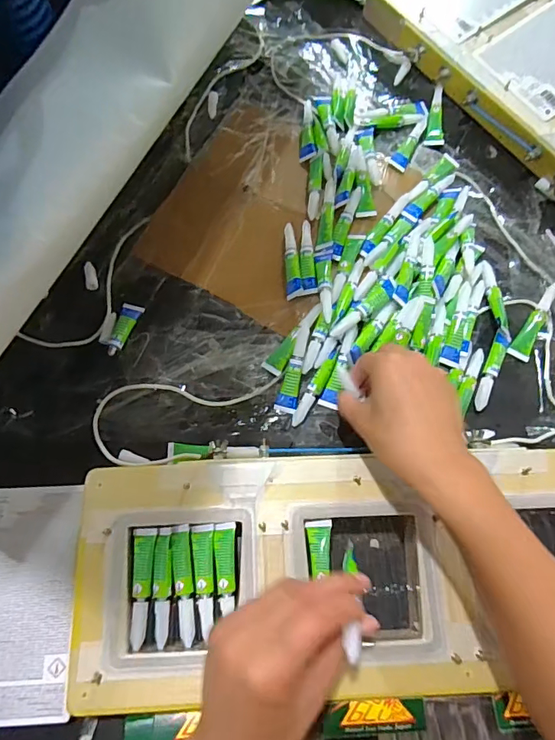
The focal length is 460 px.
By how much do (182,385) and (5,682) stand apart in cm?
25.9

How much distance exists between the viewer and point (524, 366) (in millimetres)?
443

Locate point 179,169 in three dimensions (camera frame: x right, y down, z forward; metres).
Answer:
(-0.106, -0.216, 0.498)

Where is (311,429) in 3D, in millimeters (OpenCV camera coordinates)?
(31, 54, 419)

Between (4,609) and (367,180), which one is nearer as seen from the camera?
(4,609)

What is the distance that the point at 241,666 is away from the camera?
0.24 metres

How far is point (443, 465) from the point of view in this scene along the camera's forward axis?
0.996 feet

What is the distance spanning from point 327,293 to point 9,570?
356 mm

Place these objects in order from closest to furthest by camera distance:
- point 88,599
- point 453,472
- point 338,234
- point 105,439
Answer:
point 453,472 < point 88,599 < point 105,439 < point 338,234

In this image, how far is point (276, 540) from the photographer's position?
1.166ft

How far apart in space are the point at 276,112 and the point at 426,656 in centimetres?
54.7

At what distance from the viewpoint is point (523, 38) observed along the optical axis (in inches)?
20.10

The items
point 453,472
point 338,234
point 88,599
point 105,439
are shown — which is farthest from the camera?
point 338,234

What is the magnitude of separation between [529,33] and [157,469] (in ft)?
1.98

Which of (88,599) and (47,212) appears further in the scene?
(88,599)

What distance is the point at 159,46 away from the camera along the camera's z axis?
0.33 m

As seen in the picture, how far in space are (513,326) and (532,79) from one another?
275 millimetres

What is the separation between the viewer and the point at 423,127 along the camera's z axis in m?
0.52

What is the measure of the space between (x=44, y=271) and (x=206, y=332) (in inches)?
6.35

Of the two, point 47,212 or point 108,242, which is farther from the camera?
point 108,242

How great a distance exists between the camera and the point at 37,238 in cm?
30.2

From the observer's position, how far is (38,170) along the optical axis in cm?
30.3

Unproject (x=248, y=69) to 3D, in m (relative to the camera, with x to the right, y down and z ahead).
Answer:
(-0.035, -0.352, 0.543)
